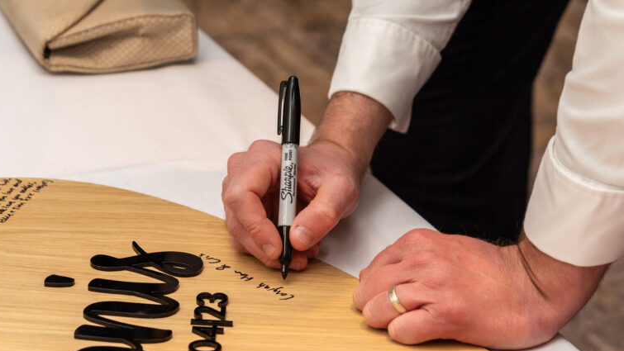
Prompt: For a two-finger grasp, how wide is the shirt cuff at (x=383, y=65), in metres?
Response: 0.082 m

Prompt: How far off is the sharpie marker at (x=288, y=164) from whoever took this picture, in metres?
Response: 0.791 m

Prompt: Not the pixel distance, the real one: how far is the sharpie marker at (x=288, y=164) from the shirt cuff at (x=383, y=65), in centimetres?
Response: 15.2 cm

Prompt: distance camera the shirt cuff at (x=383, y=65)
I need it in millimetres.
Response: 889 mm

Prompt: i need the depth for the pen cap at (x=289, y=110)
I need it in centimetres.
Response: 80.6 cm

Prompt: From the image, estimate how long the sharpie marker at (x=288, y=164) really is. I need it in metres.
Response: 0.140 m

